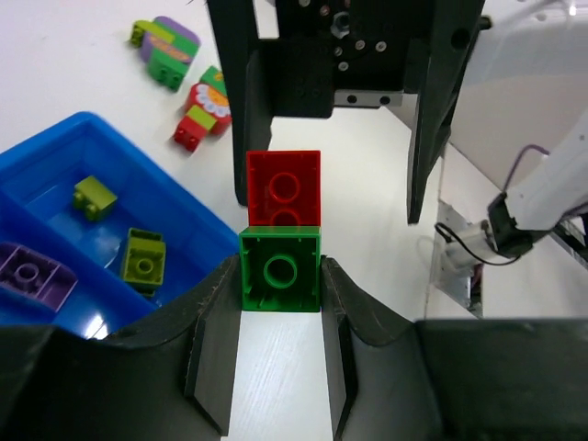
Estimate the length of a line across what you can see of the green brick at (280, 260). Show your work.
Physical size ≈ 3.3 cm
Opposite edges: (280, 227), (280, 310)
Apparent size = 310 - 227 = 83 px
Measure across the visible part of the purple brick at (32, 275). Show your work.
Physical size ≈ 3.3 cm
Opposite edges: (24, 297), (41, 255)
Apparent size = sqrt((41 - 24)^2 + (297 - 255)^2) = 45 px
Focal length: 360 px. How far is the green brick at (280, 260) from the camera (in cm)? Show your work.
Depth = focal length * physical size / apparent size = 360 * 3.3 / 83 = 14.3 cm
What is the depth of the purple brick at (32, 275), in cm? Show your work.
Depth = focal length * physical size / apparent size = 360 * 3.3 / 45 = 26.4 cm
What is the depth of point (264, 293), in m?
0.15
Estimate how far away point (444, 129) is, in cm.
19.7
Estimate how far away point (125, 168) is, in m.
0.33
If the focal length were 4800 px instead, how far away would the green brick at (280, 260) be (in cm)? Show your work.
Depth = focal length * physical size / apparent size = 4800 * 3.3 / 83 = 190.8 cm
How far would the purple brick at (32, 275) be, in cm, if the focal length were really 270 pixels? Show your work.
Depth = focal length * physical size / apparent size = 270 * 3.3 / 45 = 19.8 cm
